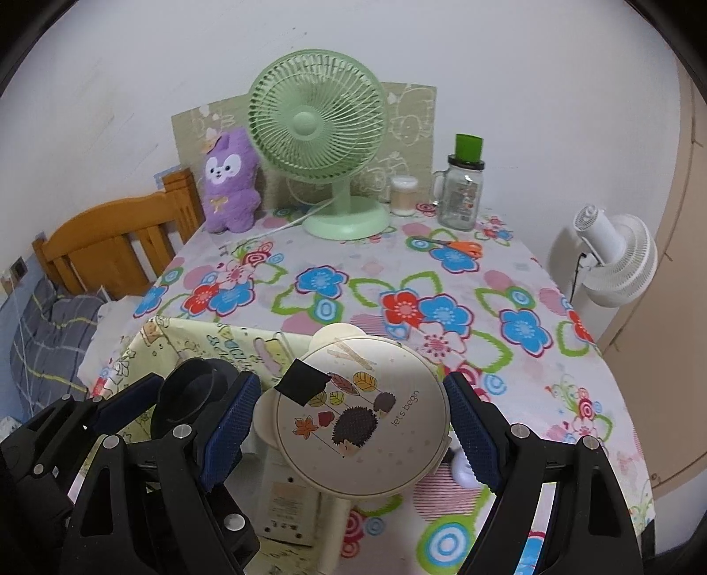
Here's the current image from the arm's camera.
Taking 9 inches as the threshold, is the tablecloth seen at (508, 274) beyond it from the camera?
yes
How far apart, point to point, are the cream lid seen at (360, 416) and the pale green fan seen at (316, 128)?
13.7 inches
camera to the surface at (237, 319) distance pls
13.2 inches
